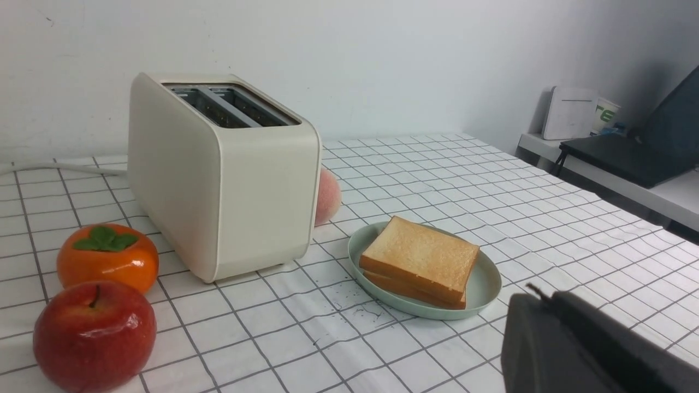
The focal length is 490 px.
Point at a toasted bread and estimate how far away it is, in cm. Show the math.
Pixel: (416, 255)
Endpoints: (375, 239), (468, 276)
Apparent size = √((468 − 375)² + (276 − 239)²) = 100 px
Physical size ≈ 11.0 cm
Distance from the camera = focal length × physical size ÷ apparent size = 490 × 11.0 ÷ 100 = 53.9 cm
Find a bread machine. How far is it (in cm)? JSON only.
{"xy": [224, 173], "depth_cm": 43.5}
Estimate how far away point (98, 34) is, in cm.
68.0
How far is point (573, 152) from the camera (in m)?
1.30
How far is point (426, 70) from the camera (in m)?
1.07
